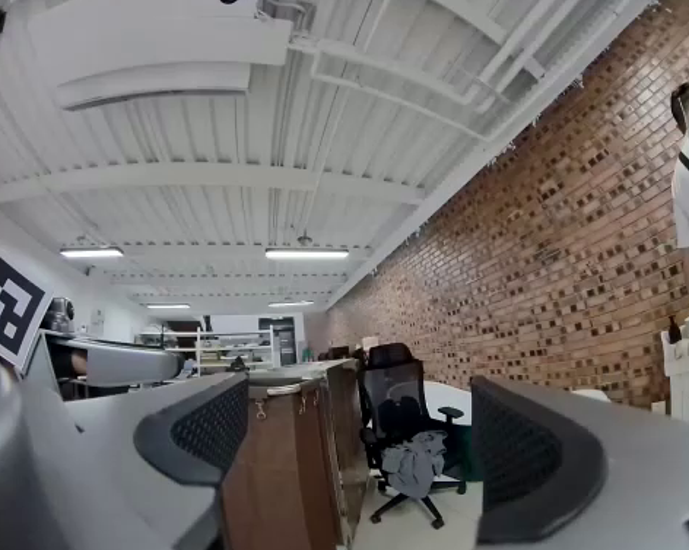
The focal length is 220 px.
How much distance separates the camera from the point at (295, 88)? Report lengths in m. Round it.
1.3 m
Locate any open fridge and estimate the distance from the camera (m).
not in view
Of the point at (310, 464) and the point at (228, 327), which is a longer way from the camera?
the point at (228, 327)
Tell me the distance from the viewpoint to the grey garment located at (416, 463). Report lengths in m. Round it.
1.0 m
